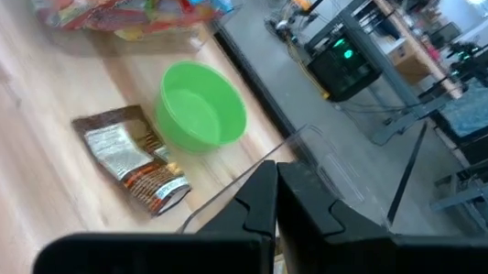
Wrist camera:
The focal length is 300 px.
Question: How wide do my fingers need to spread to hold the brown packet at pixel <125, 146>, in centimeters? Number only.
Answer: 6.7

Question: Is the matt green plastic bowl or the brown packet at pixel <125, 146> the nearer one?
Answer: brown packet

